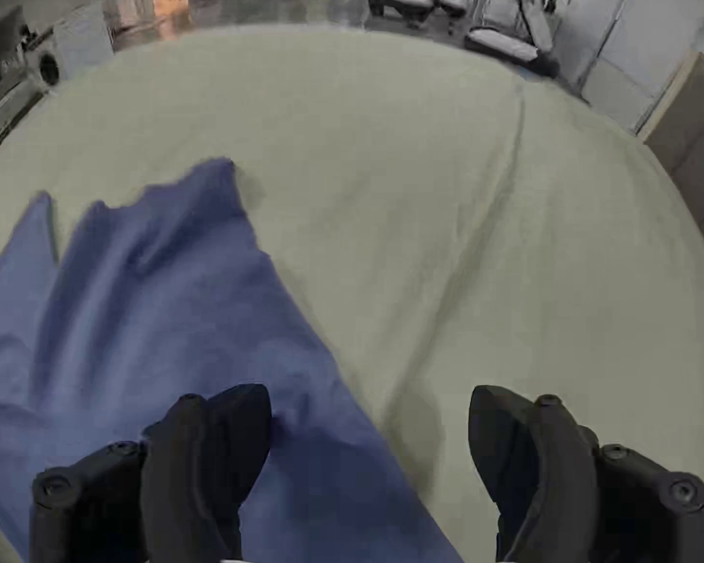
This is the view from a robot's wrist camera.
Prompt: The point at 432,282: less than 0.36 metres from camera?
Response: Yes.

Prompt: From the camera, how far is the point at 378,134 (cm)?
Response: 21.6 centimetres.

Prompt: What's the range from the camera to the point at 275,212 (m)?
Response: 0.169 metres.

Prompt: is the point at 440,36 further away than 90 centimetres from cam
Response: Yes.

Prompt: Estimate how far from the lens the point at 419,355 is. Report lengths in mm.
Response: 134 millimetres.

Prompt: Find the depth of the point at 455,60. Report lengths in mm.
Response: 366 millimetres.

